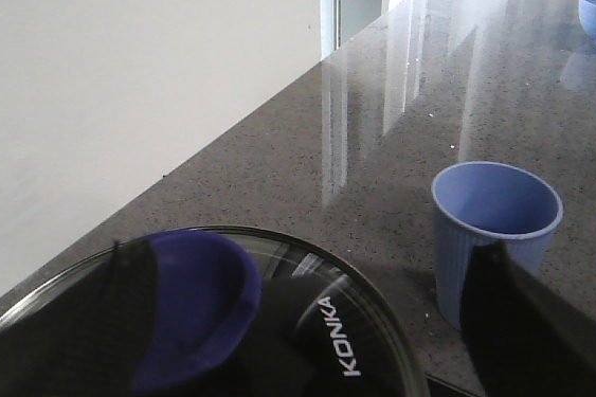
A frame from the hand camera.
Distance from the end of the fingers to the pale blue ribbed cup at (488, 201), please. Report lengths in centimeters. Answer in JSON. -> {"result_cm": 29.9}
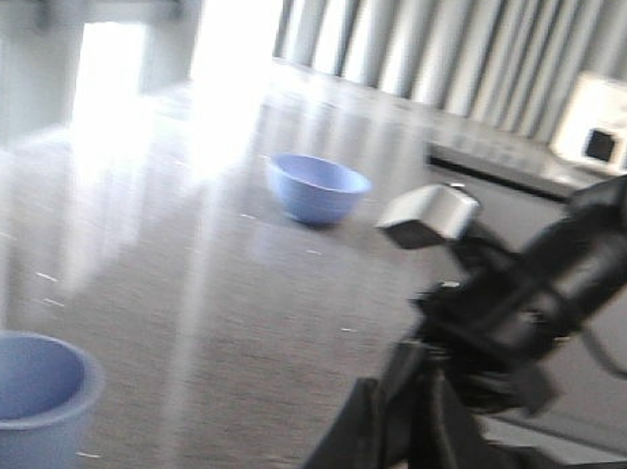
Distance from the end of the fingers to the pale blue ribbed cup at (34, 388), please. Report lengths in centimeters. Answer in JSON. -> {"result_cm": 36.1}
